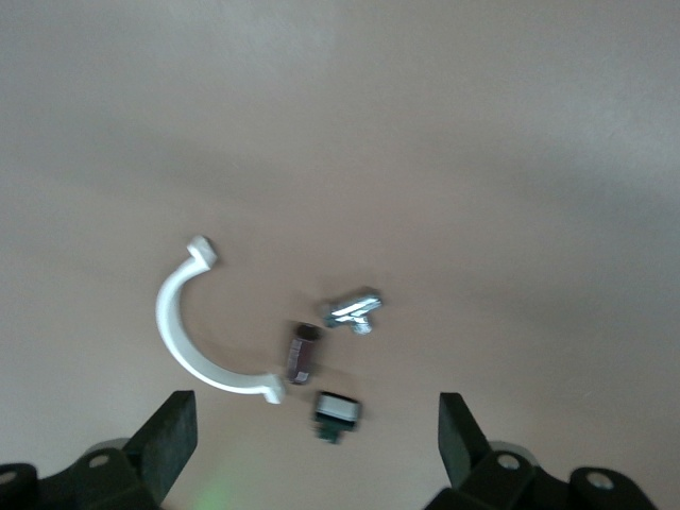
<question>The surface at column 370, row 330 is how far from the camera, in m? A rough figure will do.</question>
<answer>0.43 m</answer>
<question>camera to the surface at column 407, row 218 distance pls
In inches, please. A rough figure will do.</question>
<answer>15 in</answer>
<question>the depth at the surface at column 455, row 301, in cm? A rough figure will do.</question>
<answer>41 cm</answer>
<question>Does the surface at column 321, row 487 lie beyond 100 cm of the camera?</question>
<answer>no</answer>
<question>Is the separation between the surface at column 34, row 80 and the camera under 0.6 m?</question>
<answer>yes</answer>
